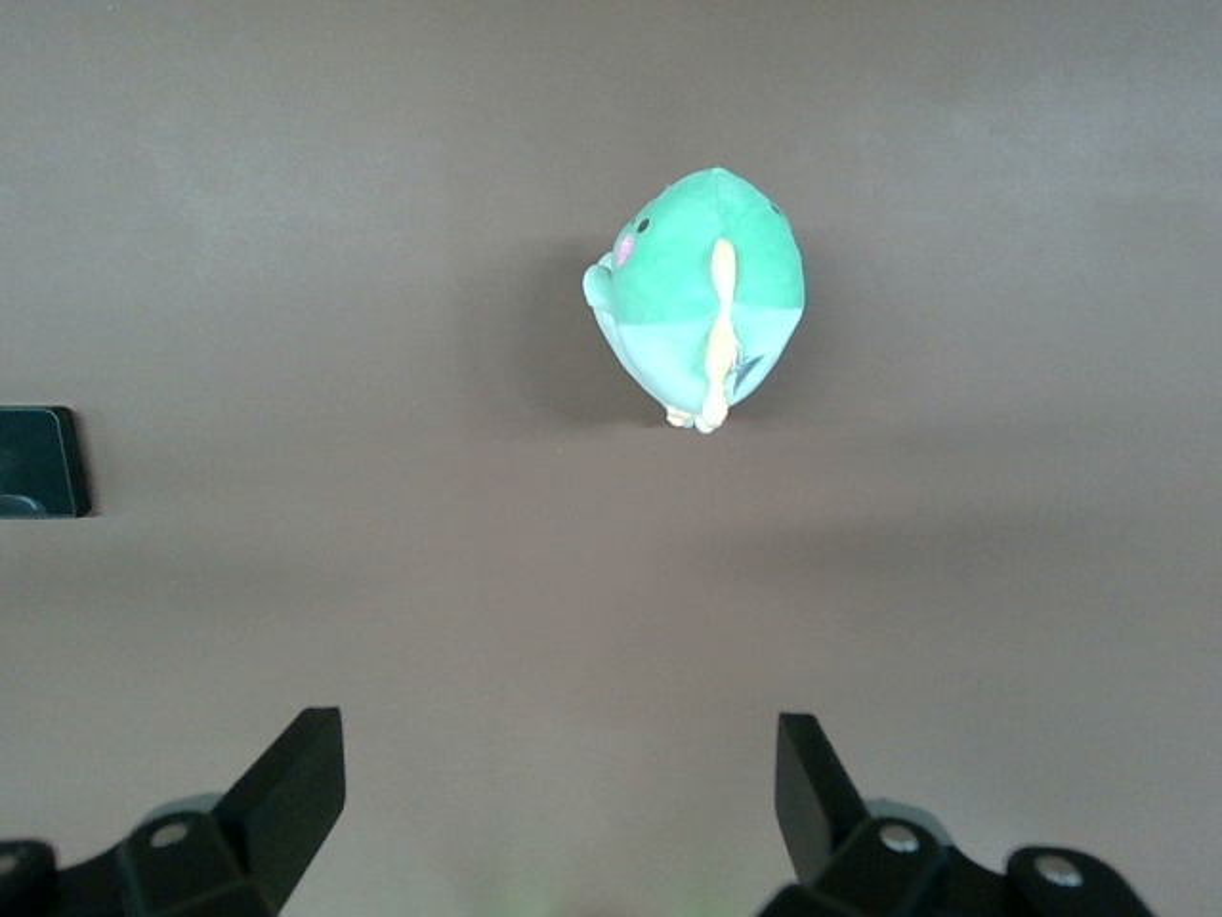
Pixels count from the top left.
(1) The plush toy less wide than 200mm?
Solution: yes
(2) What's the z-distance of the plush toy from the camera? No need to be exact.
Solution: ~363mm
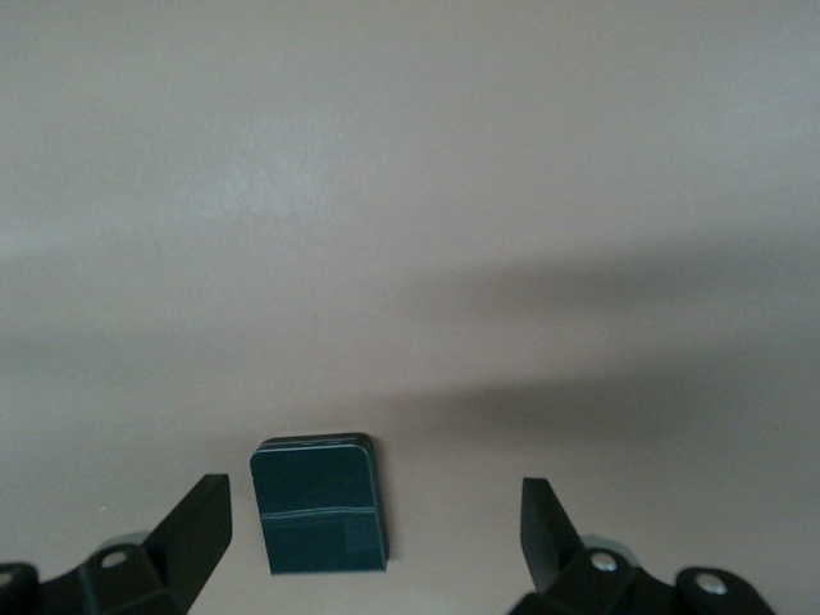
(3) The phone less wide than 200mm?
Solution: yes
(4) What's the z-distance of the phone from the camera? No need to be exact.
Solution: ~288mm
